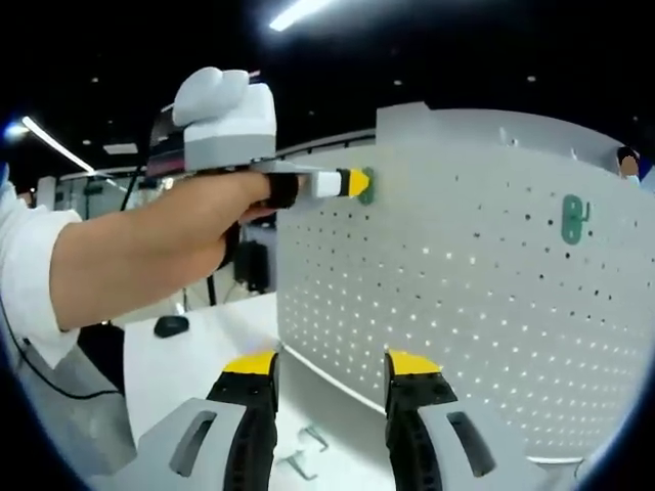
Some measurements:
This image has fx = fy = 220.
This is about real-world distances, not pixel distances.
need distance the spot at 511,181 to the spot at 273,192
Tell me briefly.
Looks like 0.207 m.
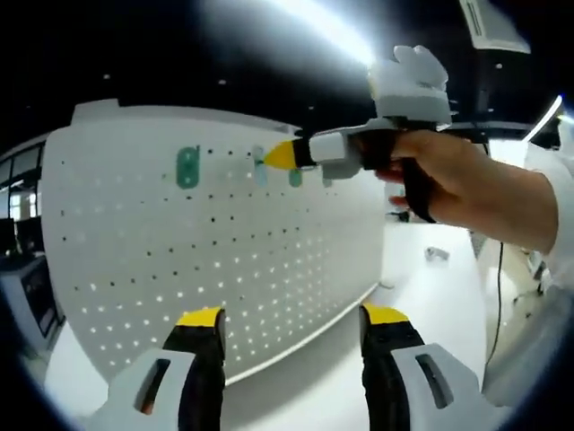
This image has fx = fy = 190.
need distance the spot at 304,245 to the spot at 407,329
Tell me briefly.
Looks like 0.236 m.
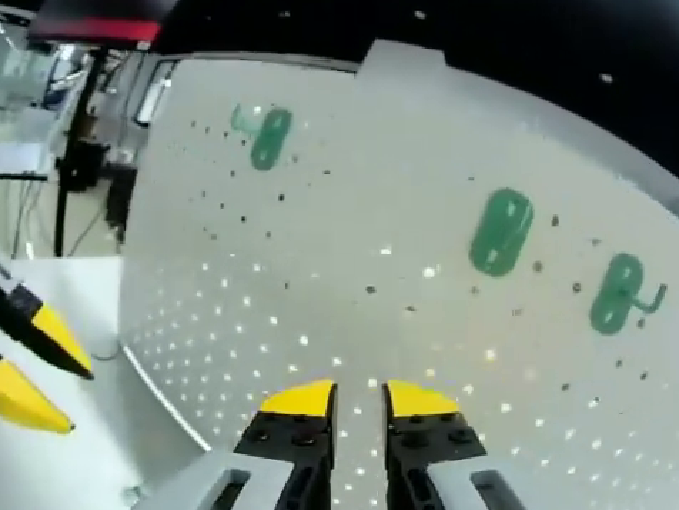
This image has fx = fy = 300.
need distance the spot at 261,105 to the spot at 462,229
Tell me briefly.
Looks like 0.163 m.
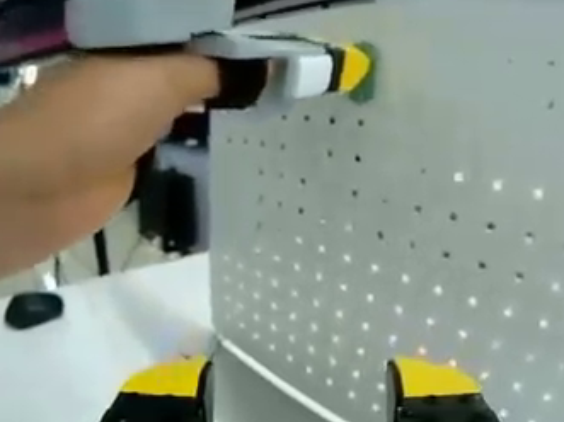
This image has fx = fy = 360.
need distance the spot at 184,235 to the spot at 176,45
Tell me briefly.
Looks like 2.660 m.
